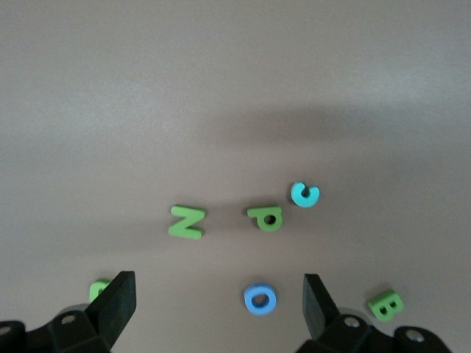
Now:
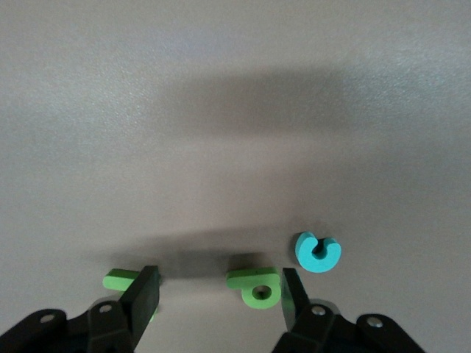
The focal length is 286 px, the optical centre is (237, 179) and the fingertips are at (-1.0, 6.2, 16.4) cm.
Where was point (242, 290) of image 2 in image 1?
[257, 218]
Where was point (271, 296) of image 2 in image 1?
[275, 222]
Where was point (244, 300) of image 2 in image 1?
[259, 225]
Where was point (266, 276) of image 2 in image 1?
[271, 208]
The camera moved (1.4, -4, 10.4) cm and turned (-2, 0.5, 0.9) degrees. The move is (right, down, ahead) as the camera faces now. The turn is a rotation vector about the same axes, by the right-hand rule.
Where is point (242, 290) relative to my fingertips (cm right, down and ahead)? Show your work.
Match in image 1: (257, 218)
Lens distortion: small
With the camera's turn undone = (257, 218) rotated by (2, -0.5, -0.9) degrees = (255, 208)
Shift in y = 208 - 290 = -82 px
Pixels from centre = 208 - 179 = 29 px
Depth = (focal length × move down - pixels from centre × move ahead) / shift = (286 × (-4) - 29 × 10.4) / (-82) = (-1144 - 301.6) / (-82) = -1445.6 / (-82) = 17.6 cm
Right of the camera = (x - centre x) × depth / focal length = (242 - 237) × 17.6 / 286 = 0.3 cm
Down from the camera = (y - centre y) × depth / focal length = (290 - 179) × 17.6 / 286 = 6.8 cm
Offset = (right, down, depth) - fingertips = (0.3, 6.8, 17.6) - (-1.0, 6.2, 16.4) = (1.3, 0.6, 1.2) cm
If I closed now, would that point be between the fingertips? maybe
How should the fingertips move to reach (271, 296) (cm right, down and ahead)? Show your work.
Match in image 1: (275, 222)
Lens distortion: small
With the camera's turn undone = (275, 222) rotated by (2, -0.5, -0.9) degrees = (273, 211)
Shift in y = 211 - 296 = -85 px
Pixels from centre = 211 - 179 = 32 px
Depth = (focal length × move down - pixels from centre × move ahead) / shift = (286 × (-4) - 32 × 10.4) / (-85) = (-1144 - 332.8) / (-85) = -1476.8 / (-85) = 17.4 cm
Right of the camera = (x - centre x) × depth / focal length = (271 - 237) × 17.4 / 286 = 2.1 cm
Down from the camera = (y - centre y) × depth / focal length = (296 - 179) × 17.4 / 286 = 7.1 cm
Offset = (right, down, depth) - fingertips = (2.1, 7.1, 17.4) - (-1.0, 6.2, 16.4) = (3.1, 0.9, 1.0) cm
If I closed now, would that point be between the fingertips? maybe
